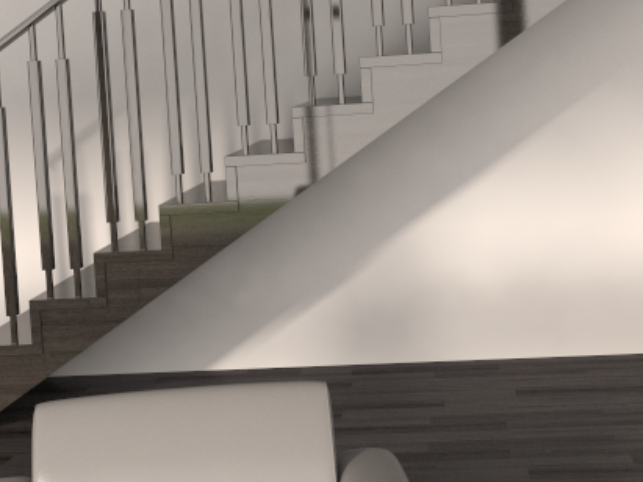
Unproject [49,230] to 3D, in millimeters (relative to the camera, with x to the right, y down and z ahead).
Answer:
(-1082, -43, 5524)

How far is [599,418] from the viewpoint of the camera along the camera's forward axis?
532 cm

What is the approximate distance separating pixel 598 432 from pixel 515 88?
1776mm

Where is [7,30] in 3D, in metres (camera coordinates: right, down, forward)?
(-1.48, -0.99, 6.44)

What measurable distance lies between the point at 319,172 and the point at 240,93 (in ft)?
1.44

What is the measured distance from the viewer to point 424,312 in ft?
21.1

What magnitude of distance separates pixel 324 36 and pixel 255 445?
11.7 ft

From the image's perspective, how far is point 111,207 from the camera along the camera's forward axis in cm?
549

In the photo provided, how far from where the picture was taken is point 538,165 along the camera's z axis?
20.6 ft

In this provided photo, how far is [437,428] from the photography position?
5.33 metres

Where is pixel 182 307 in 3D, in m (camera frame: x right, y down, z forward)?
(-0.65, 0.31, 6.53)

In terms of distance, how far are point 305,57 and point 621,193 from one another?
1.76m

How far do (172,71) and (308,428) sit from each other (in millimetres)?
2659

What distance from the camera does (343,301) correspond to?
6.45m

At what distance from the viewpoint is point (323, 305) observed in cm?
646

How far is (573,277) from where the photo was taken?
20.8ft

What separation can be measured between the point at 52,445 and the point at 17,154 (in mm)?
3729

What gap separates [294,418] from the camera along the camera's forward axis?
3021mm
